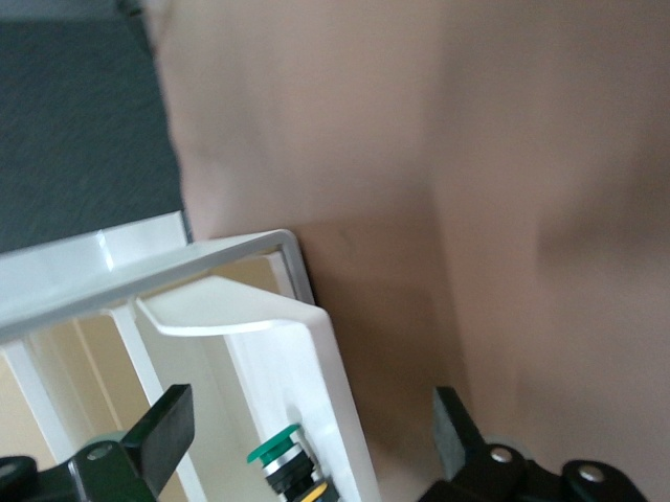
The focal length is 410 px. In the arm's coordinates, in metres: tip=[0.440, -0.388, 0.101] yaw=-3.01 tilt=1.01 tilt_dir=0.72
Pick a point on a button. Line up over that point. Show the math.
Button: at (280, 453)
Where the gripper would land: (473, 305)
Error right in the picture ≈ -0.083 m
Error up in the picture ≈ -0.159 m
Picture right, in the arm's axes = (cos(yaw), sin(yaw)) = (cos(-3.01), sin(-3.01)) = (-0.991, -0.131)
Picture up, in the arm's axes = (-sin(yaw), cos(yaw)) = (0.131, -0.991)
Move = error right × picture right + error up × picture up = -0.083 × (-0.991, -0.131) + (-0.159) × (0.131, -0.991) = (0.061, 0.168) m
New position = tip + move = (0.440, -0.388) + (0.061, 0.168) = (0.501, -0.220) m
Length of the move = √(0.061² + 0.168²) = 0.179 m
Lined up already (within 0.02 m)? 0.179 ≥ 0.02, so no
